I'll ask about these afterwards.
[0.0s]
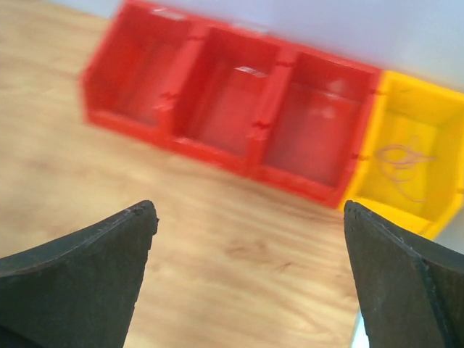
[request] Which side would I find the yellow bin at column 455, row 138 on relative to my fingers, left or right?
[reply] right
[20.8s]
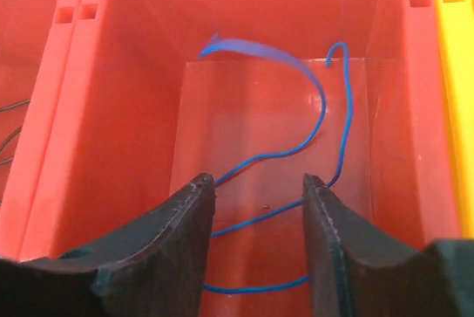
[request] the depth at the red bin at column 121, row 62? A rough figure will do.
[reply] 0.14 m
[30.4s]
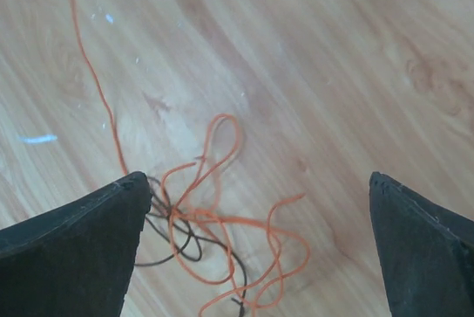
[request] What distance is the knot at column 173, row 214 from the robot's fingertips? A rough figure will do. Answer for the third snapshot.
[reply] 0.14 m
